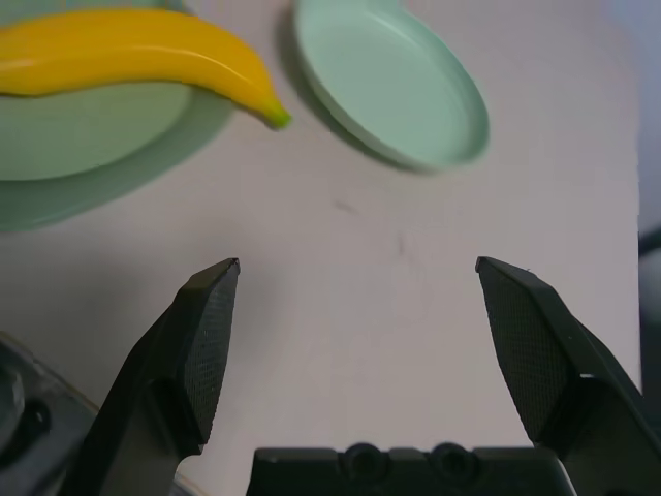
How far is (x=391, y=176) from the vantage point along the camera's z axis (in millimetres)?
312

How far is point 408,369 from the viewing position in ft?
0.831

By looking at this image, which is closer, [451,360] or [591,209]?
[451,360]

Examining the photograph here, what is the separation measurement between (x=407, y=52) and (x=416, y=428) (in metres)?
0.322

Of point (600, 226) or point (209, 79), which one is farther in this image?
point (600, 226)

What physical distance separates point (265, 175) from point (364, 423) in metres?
0.160

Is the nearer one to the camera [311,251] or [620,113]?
[311,251]

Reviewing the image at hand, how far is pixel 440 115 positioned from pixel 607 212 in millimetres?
230

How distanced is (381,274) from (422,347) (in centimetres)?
5.4

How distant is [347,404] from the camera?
22.7cm

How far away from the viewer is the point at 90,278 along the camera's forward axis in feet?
0.635

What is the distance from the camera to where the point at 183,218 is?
22.6 centimetres

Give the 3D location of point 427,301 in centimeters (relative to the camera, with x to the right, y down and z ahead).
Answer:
(7.0, 3.7, 28.0)

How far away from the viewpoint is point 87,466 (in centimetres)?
6.4

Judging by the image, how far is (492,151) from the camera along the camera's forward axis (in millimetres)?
382

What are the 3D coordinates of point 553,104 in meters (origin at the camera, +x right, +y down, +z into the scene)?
(0.270, -0.169, 0.477)

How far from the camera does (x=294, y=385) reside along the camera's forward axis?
0.218 m

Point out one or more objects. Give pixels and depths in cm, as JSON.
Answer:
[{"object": "mint green plate", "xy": [387, 80], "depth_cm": 34.9}, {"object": "banana", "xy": [124, 49], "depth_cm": 22.3}]
